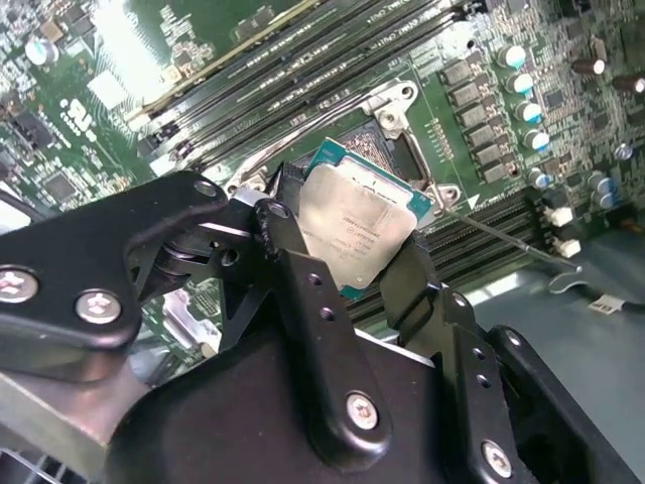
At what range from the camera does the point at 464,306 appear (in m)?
0.12

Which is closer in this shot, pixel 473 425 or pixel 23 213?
pixel 473 425

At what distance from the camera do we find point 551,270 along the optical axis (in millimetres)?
217

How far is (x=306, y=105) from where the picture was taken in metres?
0.18

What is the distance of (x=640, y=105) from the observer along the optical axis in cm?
18.5

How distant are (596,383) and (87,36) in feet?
0.84

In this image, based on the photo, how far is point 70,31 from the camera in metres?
0.17

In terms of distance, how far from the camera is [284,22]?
0.17m

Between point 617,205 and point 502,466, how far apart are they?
0.20 m

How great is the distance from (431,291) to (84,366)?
10.0cm

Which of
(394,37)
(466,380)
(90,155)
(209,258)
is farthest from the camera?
(90,155)

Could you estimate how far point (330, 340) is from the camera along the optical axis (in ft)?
0.24

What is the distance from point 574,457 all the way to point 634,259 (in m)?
0.15

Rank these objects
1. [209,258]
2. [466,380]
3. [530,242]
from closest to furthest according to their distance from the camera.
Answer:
[466,380]
[209,258]
[530,242]

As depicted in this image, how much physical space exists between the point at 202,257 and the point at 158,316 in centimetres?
15.2

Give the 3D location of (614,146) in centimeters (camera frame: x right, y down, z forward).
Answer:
(14.4, -4.5, 19.4)

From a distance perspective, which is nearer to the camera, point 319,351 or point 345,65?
point 319,351

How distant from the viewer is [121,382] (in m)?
0.06

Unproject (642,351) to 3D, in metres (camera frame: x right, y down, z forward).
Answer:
(0.133, 0.046, 0.163)

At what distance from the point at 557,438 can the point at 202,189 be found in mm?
106

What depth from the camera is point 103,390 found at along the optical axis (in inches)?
2.38

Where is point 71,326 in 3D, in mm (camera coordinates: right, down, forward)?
(-36, 13, 57)

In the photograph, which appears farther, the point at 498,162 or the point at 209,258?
the point at 498,162
